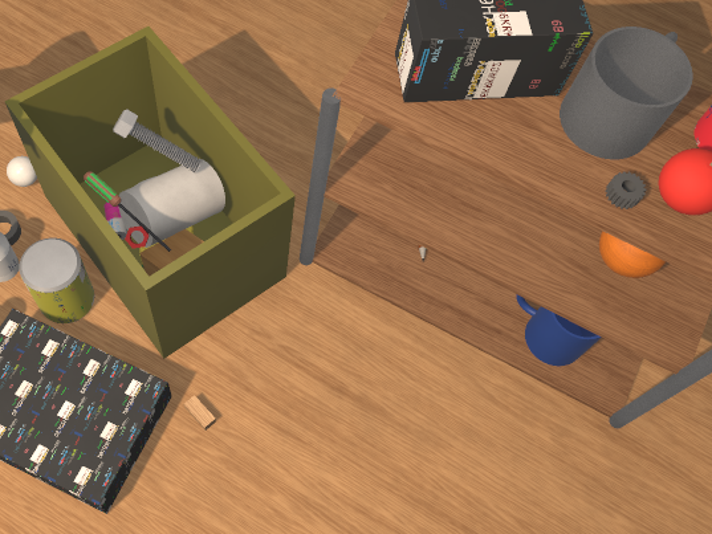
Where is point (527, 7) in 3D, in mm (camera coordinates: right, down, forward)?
(155, -237, 765)

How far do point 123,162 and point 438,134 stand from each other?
21.62 inches

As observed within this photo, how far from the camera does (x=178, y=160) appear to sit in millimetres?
1022

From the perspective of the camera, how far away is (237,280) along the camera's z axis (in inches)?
39.75

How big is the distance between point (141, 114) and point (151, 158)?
7.9 centimetres

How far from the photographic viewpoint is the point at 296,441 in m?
1.03

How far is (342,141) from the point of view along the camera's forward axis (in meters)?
1.23

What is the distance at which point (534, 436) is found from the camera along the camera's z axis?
106.9 centimetres

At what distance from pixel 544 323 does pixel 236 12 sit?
69.4cm

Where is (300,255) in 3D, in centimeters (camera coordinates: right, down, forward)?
(-7.6, -1.6, 112.0)

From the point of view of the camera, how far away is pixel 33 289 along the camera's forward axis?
3.139ft

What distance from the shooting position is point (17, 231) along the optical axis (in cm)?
108.7

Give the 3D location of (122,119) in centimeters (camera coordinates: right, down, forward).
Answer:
(-28.2, -17.8, 97.5)

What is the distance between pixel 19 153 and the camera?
1154mm

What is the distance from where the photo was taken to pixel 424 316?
3.660ft
